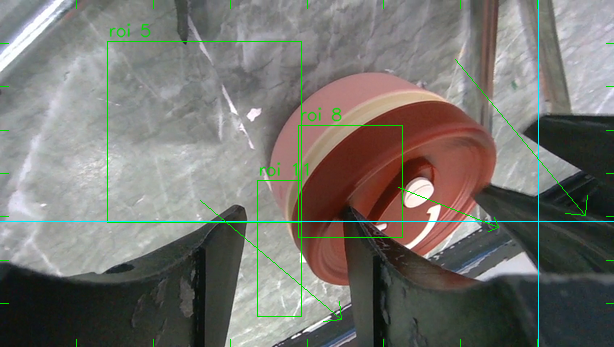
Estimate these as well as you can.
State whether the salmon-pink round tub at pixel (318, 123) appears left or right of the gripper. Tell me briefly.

Hmm, right.

